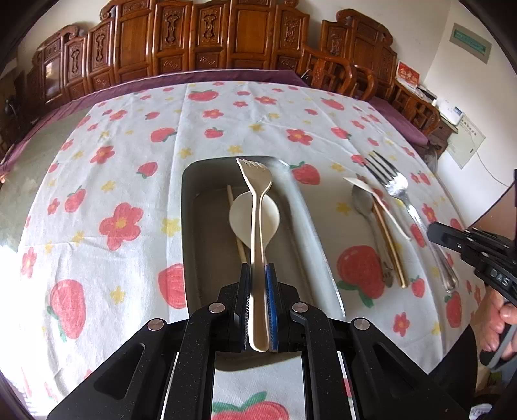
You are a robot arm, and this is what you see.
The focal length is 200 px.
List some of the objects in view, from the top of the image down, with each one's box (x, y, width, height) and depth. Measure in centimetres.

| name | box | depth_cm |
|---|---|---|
| gray metal tray | [181, 156, 164, 164] | 20.7 |
| silver metal spoon | [352, 185, 44, 102] | 28.0 |
| white plastic spoon | [229, 191, 51, 61] | 21.2 |
| gold utensil handle | [373, 196, 35, 92] | 23.9 |

